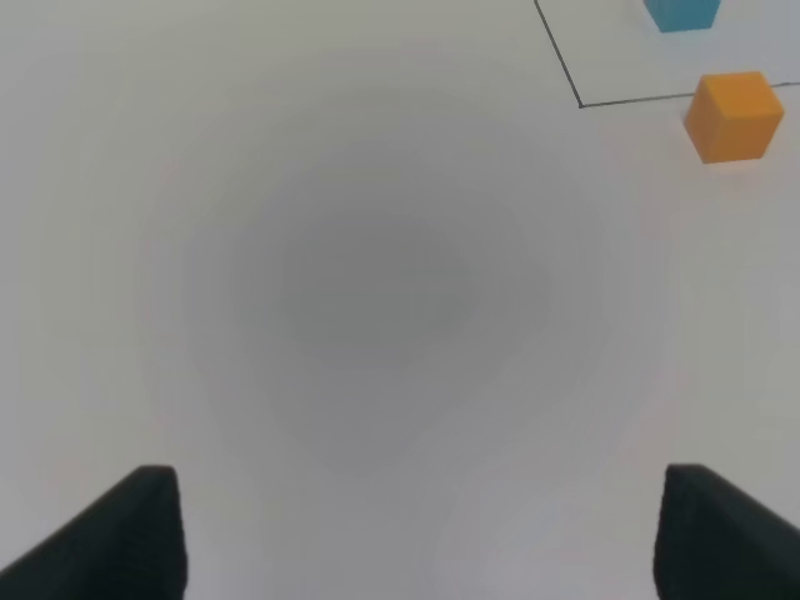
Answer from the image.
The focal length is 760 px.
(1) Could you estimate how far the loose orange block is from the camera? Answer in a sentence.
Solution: The distance between the lens and the loose orange block is 467 mm.
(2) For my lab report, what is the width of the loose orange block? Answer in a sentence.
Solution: To fit around the loose orange block, the fingers should spread 59 mm.
